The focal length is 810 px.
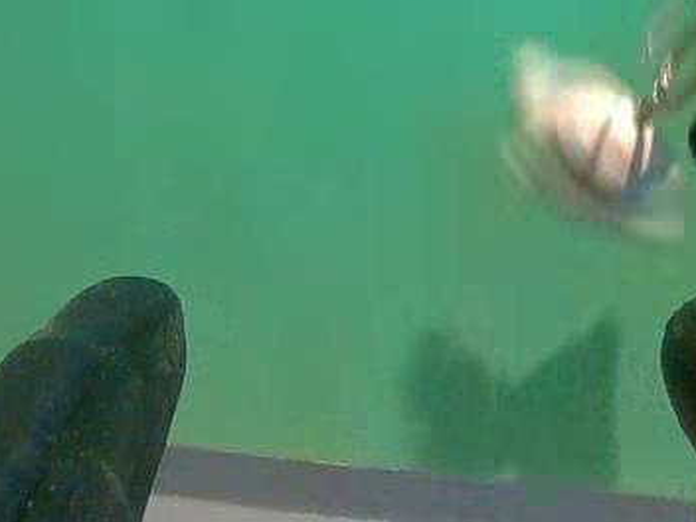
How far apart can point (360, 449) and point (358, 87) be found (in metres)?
0.182

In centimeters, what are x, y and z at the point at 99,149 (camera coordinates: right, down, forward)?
(-8.5, -3.8, 27.5)

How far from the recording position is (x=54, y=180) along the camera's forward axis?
11.17 inches

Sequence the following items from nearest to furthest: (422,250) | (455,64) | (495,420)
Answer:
(455,64), (422,250), (495,420)

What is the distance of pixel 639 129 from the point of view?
261 mm

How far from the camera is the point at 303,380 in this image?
0.342m

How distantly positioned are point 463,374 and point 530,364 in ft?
0.093

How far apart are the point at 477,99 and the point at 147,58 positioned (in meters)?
0.106

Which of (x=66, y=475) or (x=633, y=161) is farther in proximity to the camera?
(x=633, y=161)

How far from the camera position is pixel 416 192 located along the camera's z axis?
0.926 ft

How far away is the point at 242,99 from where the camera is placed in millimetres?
262

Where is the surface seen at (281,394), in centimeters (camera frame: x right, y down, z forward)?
(-2.8, 5.8, 34.8)

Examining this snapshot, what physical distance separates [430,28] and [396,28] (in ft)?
0.034

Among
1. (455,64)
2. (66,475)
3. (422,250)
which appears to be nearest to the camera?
(66,475)

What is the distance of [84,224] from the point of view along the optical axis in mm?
295

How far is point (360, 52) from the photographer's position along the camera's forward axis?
0.251 m

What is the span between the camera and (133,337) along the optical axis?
0.276 feet

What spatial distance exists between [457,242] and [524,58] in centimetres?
7.5

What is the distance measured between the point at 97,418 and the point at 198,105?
20.4 centimetres

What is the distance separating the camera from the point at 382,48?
0.249m

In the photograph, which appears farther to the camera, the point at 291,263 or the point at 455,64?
the point at 291,263

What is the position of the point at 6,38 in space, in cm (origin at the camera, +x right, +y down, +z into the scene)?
(-10.6, -7.0, 25.1)

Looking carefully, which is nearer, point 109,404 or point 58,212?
point 109,404
